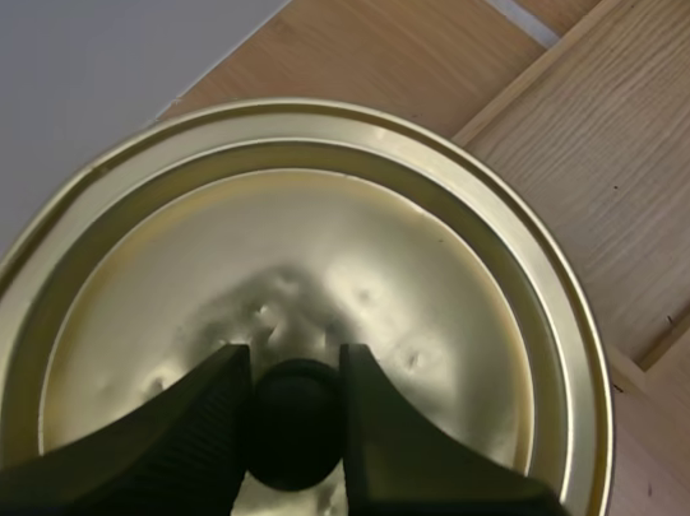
**Question:** What's the depth to the lid at [315, 243]?
a: 5.7 in
b: 1.4 in
c: 2.8 in
d: 11.7 in
**Answer:** a

**Question:** What's the depth to the spot at pixel [457, 102]?
a: 6.8 in
b: 14.3 in
**Answer:** b

**Question:** What's the depth to the spot at pixel [269, 111]?
a: 5.4 in
b: 10.8 in
**Answer:** a

**Question:** What's the depth to the spot at pixel [134, 421]?
a: 3.5 in
b: 5.2 in
**Answer:** a

**Question:** What's the depth to the spot at pixel [292, 442]?
a: 1.2 in
b: 4.7 in
c: 2.4 in
**Answer:** b

**Question:** What's the depth to the spot at pixel [18, 368]?
a: 11.2 in
b: 5.2 in
**Answer:** b

**Question:** Of the two, the spot at pixel [430, 187] and the spot at pixel [230, 21], which one is farther back?
a: the spot at pixel [430, 187]
b: the spot at pixel [230, 21]
**Answer:** b

